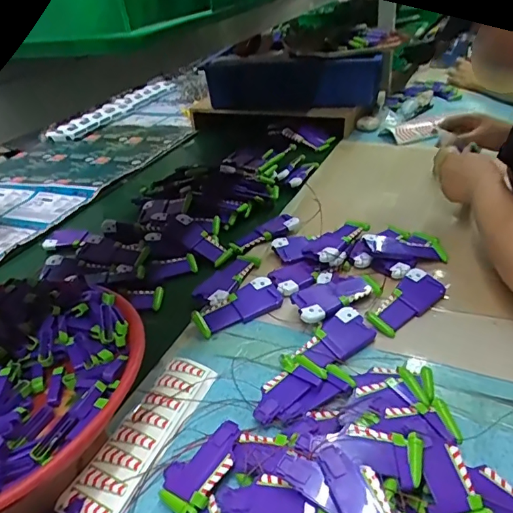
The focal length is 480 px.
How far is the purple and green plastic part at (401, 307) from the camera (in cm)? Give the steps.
Edge pixels: (378, 331), (434, 276)
Physical size ~ 9.9 cm
Size in pixels = sqrt((434 - 378)**2 + (331 - 276)**2) = 78 px
Depth = focal length * physical size / size in pixels = 480 * 9.9 / 78 = 60.9 cm
